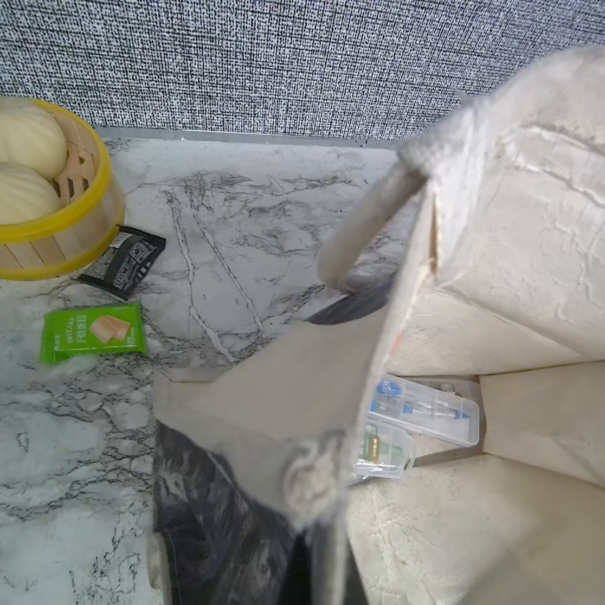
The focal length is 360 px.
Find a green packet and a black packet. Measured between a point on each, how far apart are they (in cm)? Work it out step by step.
Green packet: at (92, 330), depth ≈ 32.5 cm
Black packet: at (121, 267), depth ≈ 35.0 cm
Difference across the image ≈ 5.9 cm
Depth difference = 35.0 - 32.5 = 2.5 cm
Total distance = √(difference across the image² + depth difference²) = √(5.9² + 2.5²) = 6.4 cm
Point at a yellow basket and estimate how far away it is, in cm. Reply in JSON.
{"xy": [38, 249], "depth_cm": 32.1}
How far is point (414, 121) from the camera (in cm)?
58.1
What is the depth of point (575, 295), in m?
0.171
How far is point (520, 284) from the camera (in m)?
0.174
